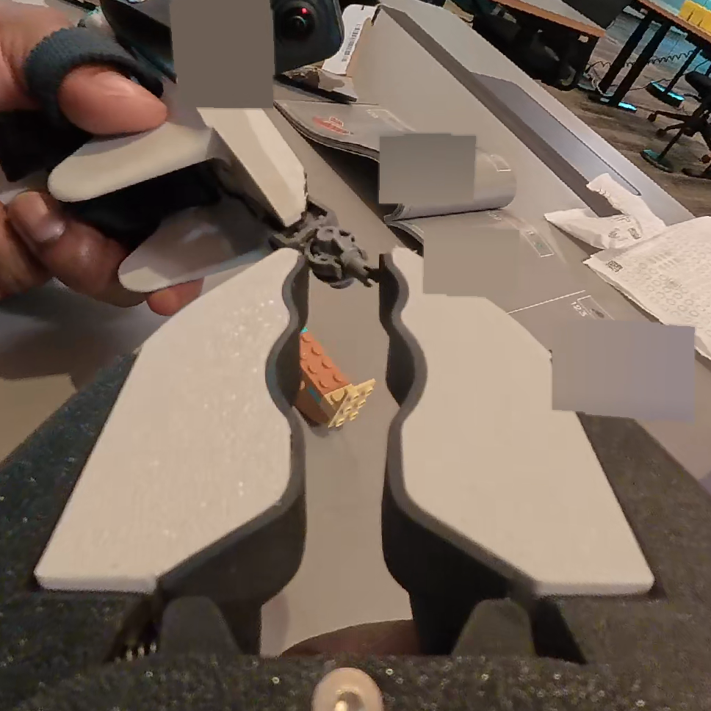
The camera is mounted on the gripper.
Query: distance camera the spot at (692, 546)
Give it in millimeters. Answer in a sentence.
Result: Along the camera's viewing axis, the spot at (692, 546) is 71 mm out.
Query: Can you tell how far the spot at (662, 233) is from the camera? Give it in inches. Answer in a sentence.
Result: From the lens, the spot at (662, 233) is about 20.0 in away.
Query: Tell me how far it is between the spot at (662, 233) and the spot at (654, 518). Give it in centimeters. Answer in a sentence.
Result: The straight-line distance between the spot at (662, 233) and the spot at (654, 518) is 50.6 cm.
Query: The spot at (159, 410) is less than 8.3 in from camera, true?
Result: yes
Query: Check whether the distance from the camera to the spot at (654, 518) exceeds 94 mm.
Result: no
